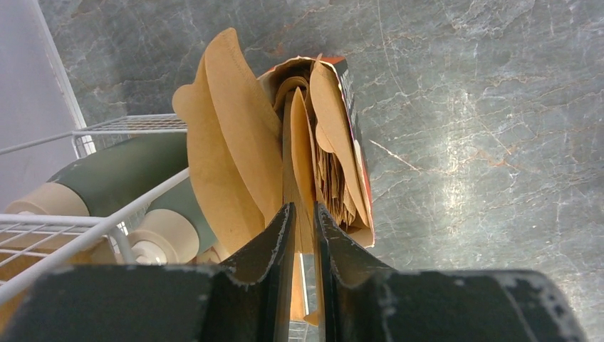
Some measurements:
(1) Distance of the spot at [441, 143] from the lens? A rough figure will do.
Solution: Roughly 13 in from the viewpoint.
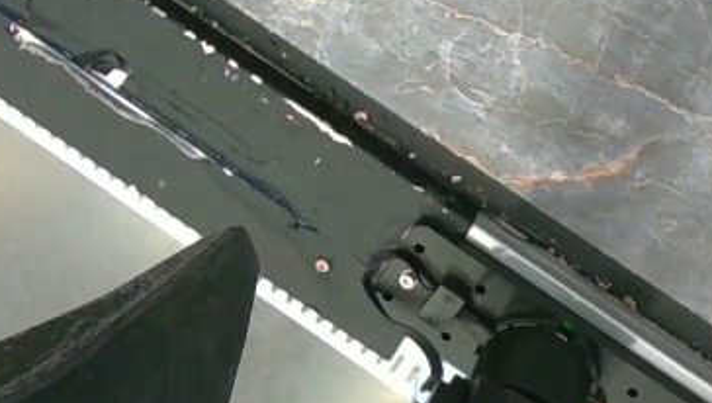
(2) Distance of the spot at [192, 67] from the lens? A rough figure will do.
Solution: Roughly 19 in from the viewpoint.
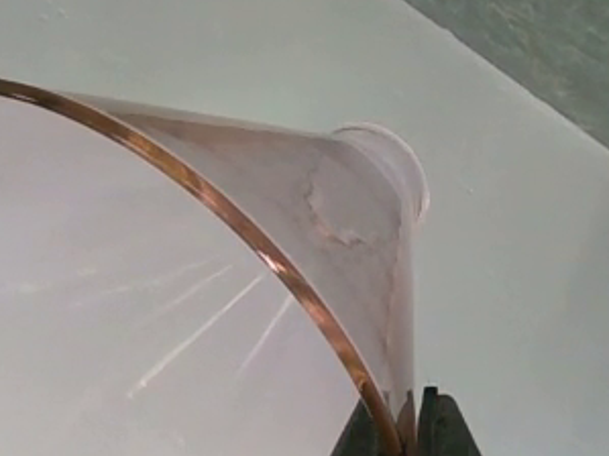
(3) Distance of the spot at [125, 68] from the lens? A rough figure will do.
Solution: Roughly 30 in from the viewpoint.
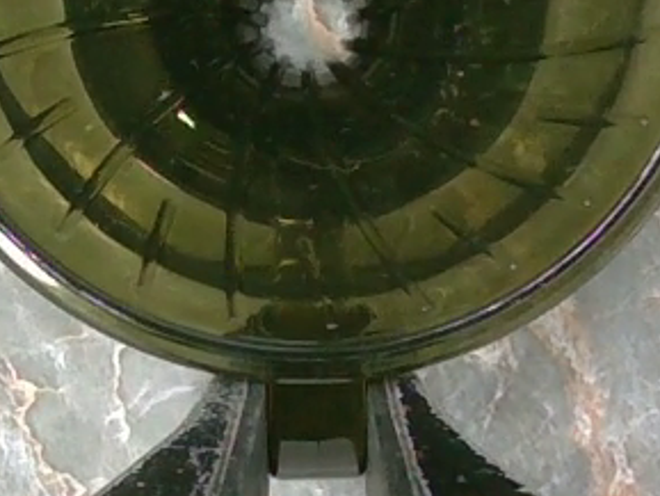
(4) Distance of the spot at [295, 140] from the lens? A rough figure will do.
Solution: Roughly 7 in from the viewpoint.
